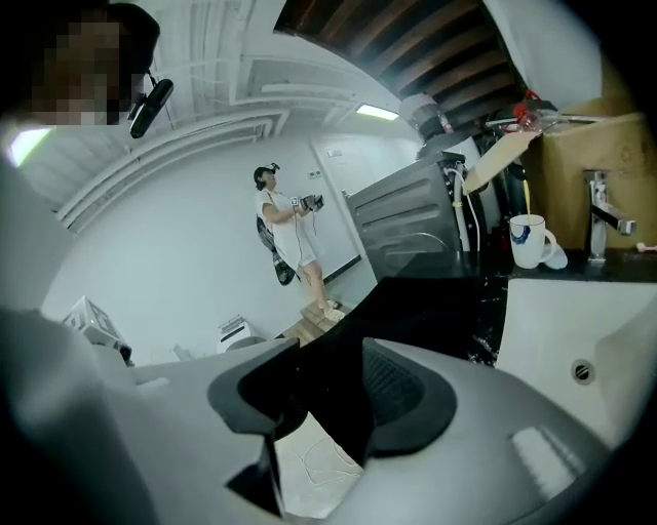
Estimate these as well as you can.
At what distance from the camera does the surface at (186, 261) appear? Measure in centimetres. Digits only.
136.8
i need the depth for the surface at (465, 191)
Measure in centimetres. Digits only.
32.0
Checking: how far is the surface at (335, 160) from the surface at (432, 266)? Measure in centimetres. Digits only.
258.0
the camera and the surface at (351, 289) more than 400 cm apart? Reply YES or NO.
NO
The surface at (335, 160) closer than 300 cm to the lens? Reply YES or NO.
YES
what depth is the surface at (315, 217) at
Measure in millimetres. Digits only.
2133
